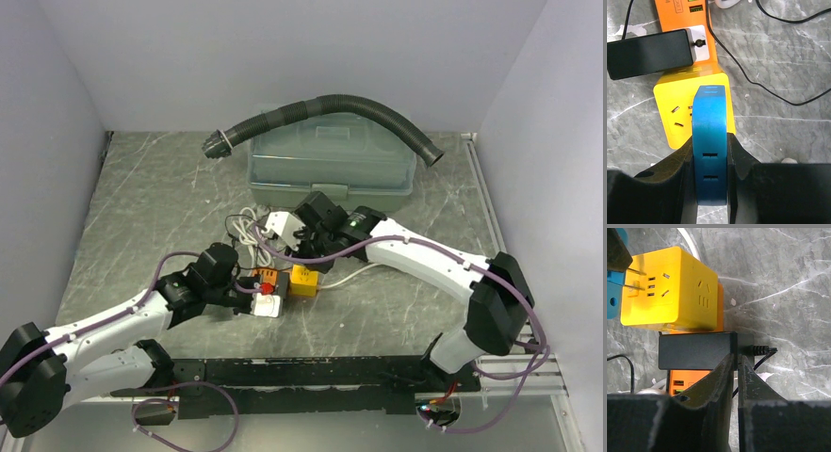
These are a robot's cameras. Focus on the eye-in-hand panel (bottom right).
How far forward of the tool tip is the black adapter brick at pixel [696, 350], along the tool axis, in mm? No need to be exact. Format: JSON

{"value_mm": 15}

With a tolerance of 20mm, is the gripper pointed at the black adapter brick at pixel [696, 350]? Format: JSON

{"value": false}

